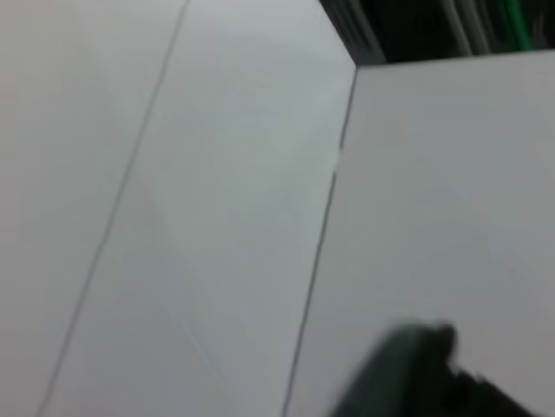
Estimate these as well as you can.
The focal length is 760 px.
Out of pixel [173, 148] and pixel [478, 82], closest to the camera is pixel [173, 148].
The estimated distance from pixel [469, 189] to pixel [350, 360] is 29.8 cm.
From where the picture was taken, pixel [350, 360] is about 98.8 cm away.
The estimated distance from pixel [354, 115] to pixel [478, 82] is 19.3 cm.
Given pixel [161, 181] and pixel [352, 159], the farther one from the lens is pixel [352, 159].
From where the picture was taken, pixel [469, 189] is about 107.8 cm away.
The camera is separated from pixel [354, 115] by 122.3 cm.
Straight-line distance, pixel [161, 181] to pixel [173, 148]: 4.4 cm.
